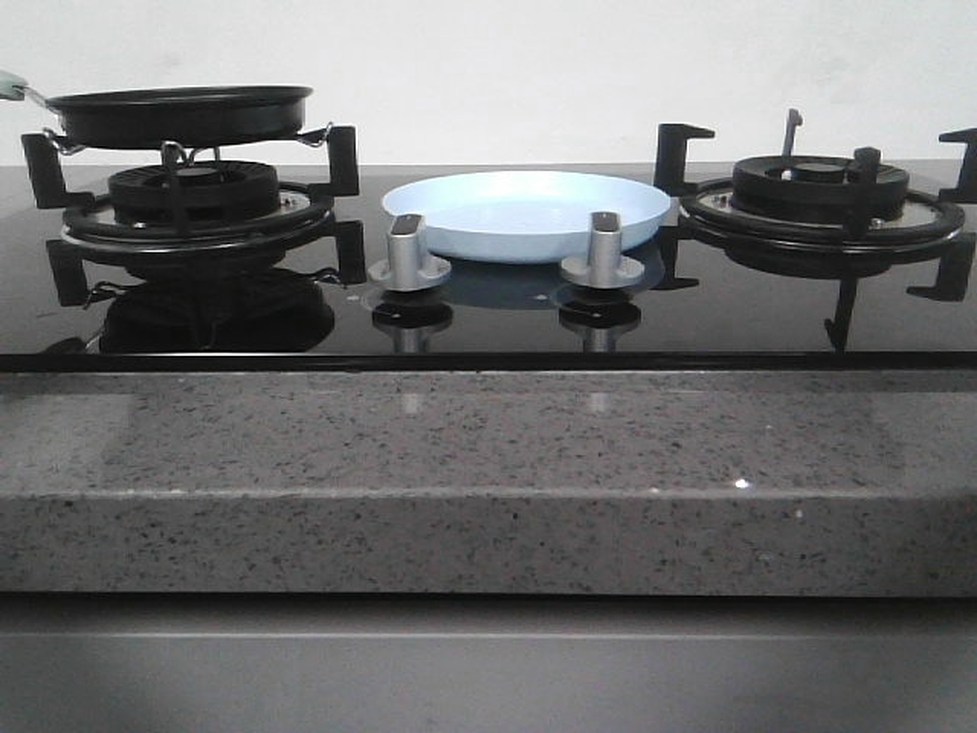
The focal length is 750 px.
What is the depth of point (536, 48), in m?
0.746
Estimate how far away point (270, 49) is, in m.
0.752
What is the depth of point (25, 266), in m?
0.843
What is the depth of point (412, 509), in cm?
23.6
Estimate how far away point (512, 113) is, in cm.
76.6
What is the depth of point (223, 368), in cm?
31.5
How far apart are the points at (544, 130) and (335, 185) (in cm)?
30.4
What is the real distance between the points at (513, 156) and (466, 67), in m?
0.099
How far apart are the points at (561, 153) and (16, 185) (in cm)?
58.6
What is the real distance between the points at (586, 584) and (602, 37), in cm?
63.9
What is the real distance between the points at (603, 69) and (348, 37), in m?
0.256
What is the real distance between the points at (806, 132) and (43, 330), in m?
0.871
